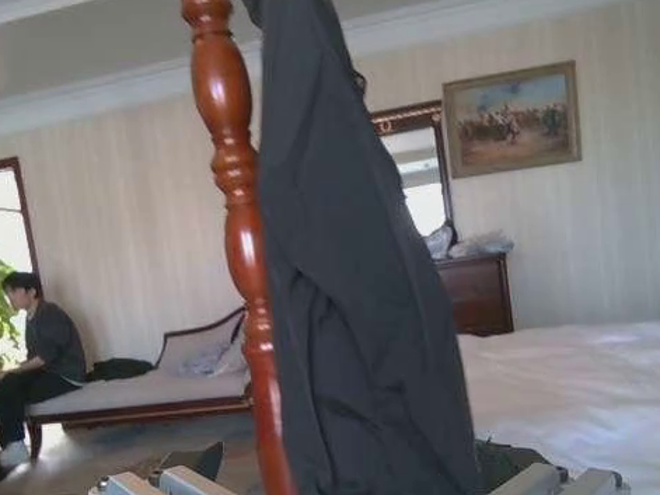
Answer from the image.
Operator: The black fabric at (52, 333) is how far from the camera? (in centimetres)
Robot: About 352.2 cm
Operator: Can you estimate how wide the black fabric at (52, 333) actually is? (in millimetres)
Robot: About 425 mm
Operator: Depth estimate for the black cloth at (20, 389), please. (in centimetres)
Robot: About 343.1 cm
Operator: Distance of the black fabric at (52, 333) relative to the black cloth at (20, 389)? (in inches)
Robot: About 15.5 in
